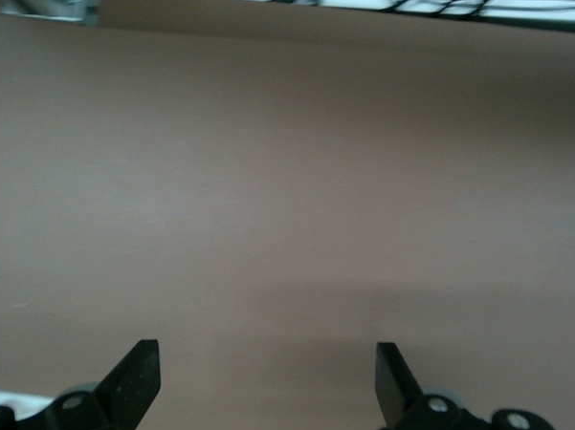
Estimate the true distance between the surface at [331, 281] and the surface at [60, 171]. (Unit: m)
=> 0.279 m
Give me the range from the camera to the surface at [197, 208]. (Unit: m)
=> 0.353 m
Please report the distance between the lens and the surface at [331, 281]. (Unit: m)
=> 0.348 m
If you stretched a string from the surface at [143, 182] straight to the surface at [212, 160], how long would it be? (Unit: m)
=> 0.070 m
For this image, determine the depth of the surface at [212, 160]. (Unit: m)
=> 0.358 m
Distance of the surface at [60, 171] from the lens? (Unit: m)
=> 0.357 m
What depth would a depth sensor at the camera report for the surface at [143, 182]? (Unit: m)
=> 0.356 m
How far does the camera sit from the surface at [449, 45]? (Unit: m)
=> 0.372 m
